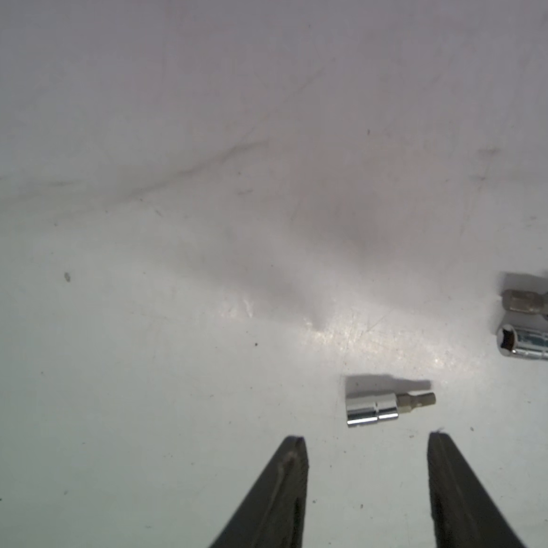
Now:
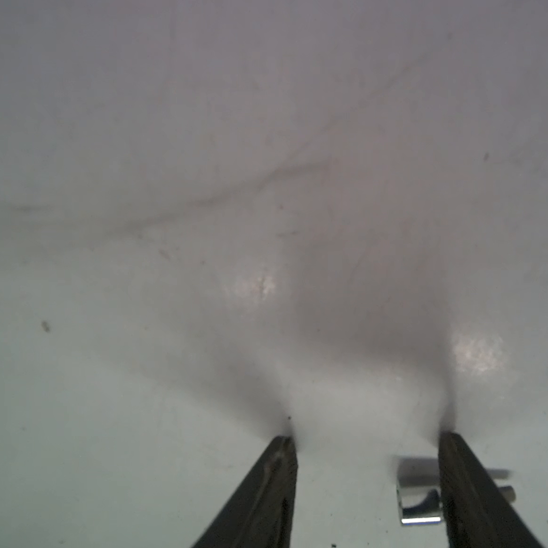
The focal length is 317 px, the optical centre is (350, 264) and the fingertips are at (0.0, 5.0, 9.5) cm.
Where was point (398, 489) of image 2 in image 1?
[346, 405]
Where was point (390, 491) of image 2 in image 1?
[341, 408]
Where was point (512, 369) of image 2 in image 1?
[415, 289]
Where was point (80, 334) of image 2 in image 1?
[93, 282]
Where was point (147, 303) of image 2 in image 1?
[145, 253]
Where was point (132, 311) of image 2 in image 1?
[134, 260]
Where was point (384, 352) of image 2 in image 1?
[322, 282]
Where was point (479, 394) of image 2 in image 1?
[396, 312]
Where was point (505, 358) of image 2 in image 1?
[408, 280]
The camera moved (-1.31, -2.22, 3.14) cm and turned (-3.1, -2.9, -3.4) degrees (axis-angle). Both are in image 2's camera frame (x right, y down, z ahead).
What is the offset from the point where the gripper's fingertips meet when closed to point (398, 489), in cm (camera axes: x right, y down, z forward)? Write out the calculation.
In image 1: (346, 405)
Lens distortion: small
With the camera's turn undone = (346, 405) rotated by (3.1, 2.9, 3.4) degrees = (354, 385)
Disparity in y = 385 − 489 = -104 px
Pixels from centre = 385 − 264 = 121 px
Depth = (focal length × move down − pixels from centre × move ahead) ÷ disparity = (317 × (-2.22) − 121 × 3.14) ÷ (-104) = (-703.74 − 379.94) ÷ (-104) = -1083.68 ÷ (-104) = 10.4 cm
Right of the camera ≈ 1.6 cm
Down from the camera ≈ 6.9 cm
Offset = (right, down, depth) − fingertips = (1.6, 6.9, 10.4) − (0.0, 5.0, 9.5) = (1.6, 1.9, 0.9) cm
Would the fingertips close on that exact spot? no
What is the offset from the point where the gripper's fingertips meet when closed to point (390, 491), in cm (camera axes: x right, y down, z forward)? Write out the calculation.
In image 1: (341, 408)
Lens distortion: small
With the camera's turn undone = (341, 408) rotated by (3.1, 2.9, 3.4) degrees = (349, 387)
Disparity in y = 387 − 491 = -104 px
Pixels from centre = 387 − 264 = 123 px
Depth = (focal length × move down − pixels from centre × move ahead) ÷ disparity = (317 × (-2.22) − 123 × 3.14) ÷ (-104) = (-703.74 − 386.22) ÷ (-104) = -1089.96 ÷ (-104) = 10.5 cm
Right of the camera ≈ 1.3 cm
Down from the camera ≈ 7.0 cm
Offset = (right, down, depth) − fingertips = (1.3, 7.0, 10.5) − (0.0, 5.0, 9.5) = (1.3, 2.0, 1.0) cm
Would the fingertips close on that exact spot? no
